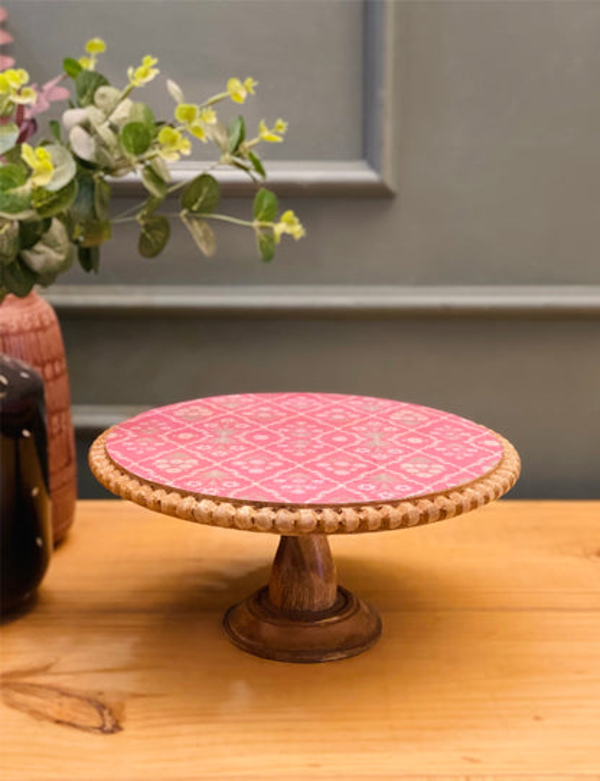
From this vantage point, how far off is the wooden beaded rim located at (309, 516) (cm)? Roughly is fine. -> Roughly 89 centimetres
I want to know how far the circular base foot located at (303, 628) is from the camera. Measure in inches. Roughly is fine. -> Roughly 40 inches
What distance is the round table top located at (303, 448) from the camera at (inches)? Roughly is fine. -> Roughly 40 inches
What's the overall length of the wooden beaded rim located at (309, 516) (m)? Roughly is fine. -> Roughly 0.27 metres
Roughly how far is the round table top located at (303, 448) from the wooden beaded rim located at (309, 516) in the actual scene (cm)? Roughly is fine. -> Roughly 12 centimetres
